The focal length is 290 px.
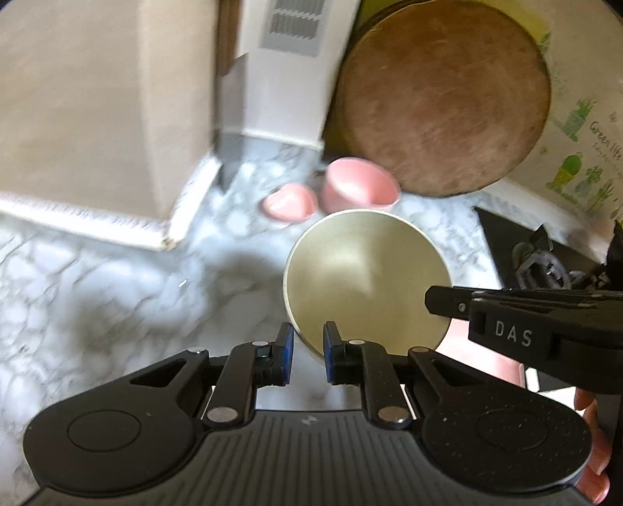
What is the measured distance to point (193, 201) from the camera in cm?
31.7

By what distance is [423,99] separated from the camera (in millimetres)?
356

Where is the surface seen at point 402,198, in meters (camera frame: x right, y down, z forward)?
(0.174, -0.110, 0.507)

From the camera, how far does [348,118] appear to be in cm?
39.2

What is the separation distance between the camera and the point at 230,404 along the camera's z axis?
6.3cm

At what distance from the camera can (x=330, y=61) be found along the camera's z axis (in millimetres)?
337

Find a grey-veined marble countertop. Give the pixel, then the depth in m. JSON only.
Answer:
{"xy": [97, 304], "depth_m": 0.271}

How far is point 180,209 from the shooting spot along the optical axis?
0.977 feet

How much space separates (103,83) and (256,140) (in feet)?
1.00

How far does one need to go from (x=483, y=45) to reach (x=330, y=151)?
1.027ft

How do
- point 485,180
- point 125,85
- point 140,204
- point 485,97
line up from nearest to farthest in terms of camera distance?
point 125,85 < point 140,204 < point 485,97 < point 485,180

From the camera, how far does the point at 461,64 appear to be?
29.8cm

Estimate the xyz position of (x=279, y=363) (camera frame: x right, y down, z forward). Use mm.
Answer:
(-10, 37, 99)

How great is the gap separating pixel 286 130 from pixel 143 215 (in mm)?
270

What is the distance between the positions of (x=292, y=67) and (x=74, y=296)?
1.371 feet

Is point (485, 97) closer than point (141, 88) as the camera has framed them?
No

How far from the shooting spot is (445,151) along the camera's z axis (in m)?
0.43
